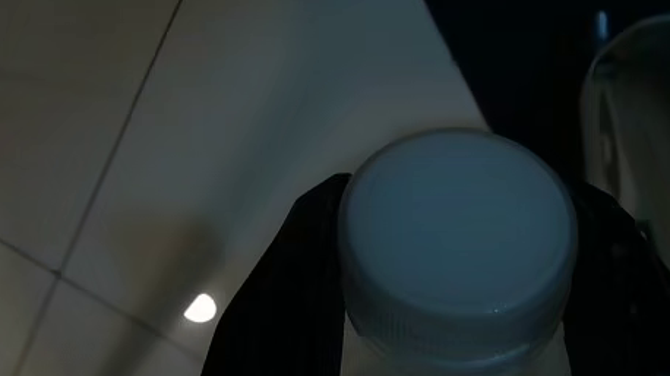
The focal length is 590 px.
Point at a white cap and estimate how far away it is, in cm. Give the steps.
Position in the image: (457, 242)
Edge pixels: (341, 253), (574, 253)
Apparent size = 574 - 341 = 233 px
True size: about 3.3 cm
Distance = focal length * true size / apparent size = 590 * 3.3 / 233 = 8.4 cm
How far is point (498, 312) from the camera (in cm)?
7.7
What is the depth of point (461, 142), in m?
0.096
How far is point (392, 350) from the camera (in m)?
0.082
